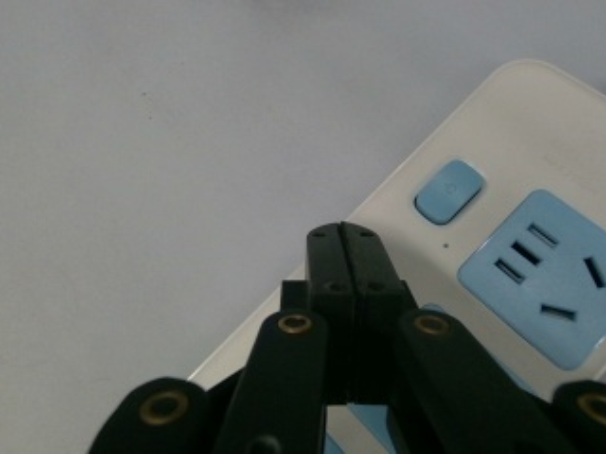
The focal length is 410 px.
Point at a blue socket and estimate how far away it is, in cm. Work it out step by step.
Position in the image: (559, 277)
Endpoints: (512, 326), (599, 229)
Apparent span = √((599 - 512)² + (326 - 229)²) = 130 px
Actual span ≈ 3.3 cm
Depth = focal length × actual span / apparent span = 410 × 3.3 / 130 = 10.4 cm
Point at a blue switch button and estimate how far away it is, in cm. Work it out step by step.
Position in the image: (447, 192)
Endpoints: (425, 215), (471, 168)
Apparent span = √((471 - 425)² + (215 - 168)²) = 66 px
Actual span ≈ 1.8 cm
Depth = focal length × actual span / apparent span = 410 × 1.8 / 66 = 11.2 cm
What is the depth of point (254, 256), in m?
0.143
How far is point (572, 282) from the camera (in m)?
0.099
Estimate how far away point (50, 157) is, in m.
0.177
